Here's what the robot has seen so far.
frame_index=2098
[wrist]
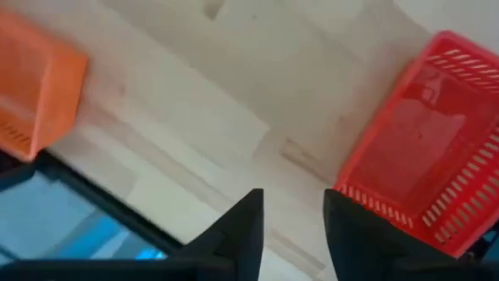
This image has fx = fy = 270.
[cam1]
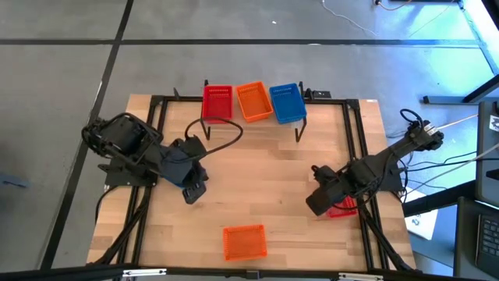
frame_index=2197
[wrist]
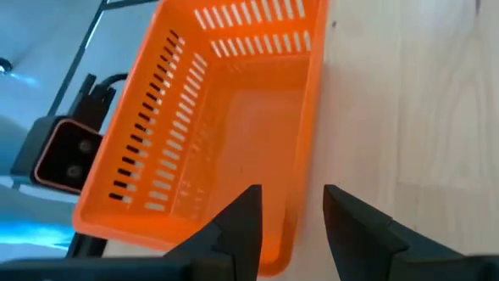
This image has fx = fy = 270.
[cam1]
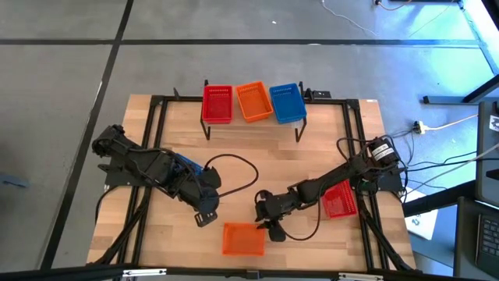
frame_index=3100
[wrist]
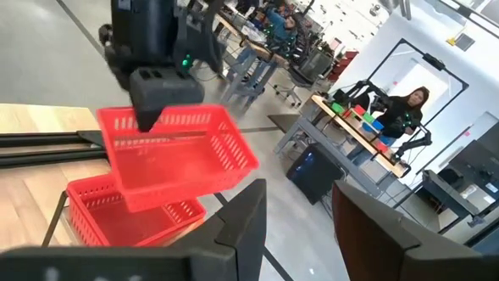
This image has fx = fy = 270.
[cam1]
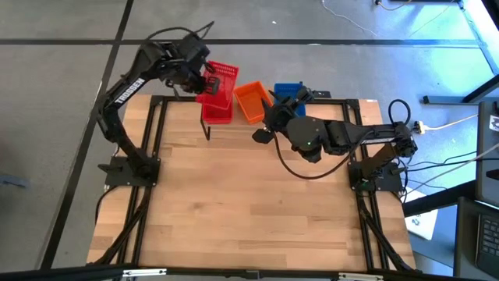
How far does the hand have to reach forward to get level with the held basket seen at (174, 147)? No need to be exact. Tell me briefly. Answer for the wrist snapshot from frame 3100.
0.24 m.

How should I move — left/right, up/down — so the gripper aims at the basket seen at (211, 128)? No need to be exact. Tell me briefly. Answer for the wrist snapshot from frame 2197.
The offset is 0.05 m left and 0.00 m up.

